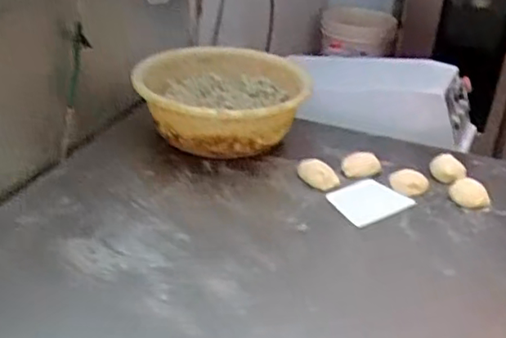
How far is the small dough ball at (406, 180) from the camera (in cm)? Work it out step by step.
Opposite edges: (389, 174), (428, 188)
Physical span ~ 7.2 cm
Span in the image = sqrt((428 - 389)**2 + (188 - 174)**2) = 41 px
Focal length ~ 640 px
Distance = focal length * physical span / span in the image = 640 * 7.2 / 41 = 112.4 cm
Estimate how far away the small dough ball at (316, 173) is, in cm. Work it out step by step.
Opposite edges: (299, 161), (334, 188)
Physical span ~ 7.8 cm
Span in the image = sqrt((334 - 299)**2 + (188 - 161)**2) = 44 px
Distance = focal length * physical span / span in the image = 640 * 7.8 / 44 = 113.5 cm
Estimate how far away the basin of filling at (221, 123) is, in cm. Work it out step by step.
Opposite edges: (132, 86), (311, 86)
Physical span ~ 35.8 cm
Span in the image = 311 - 132 = 179 px
Distance = focal length * physical span / span in the image = 640 * 35.8 / 179 = 128.0 cm
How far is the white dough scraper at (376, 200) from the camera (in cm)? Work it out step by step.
Opposite edges: (325, 196), (416, 203)
Physical span ~ 15.3 cm
Span in the image = sqrt((416 - 325)**2 + (203 - 196)**2) = 91 px
Distance = focal length * physical span / span in the image = 640 * 15.3 / 91 = 107.6 cm
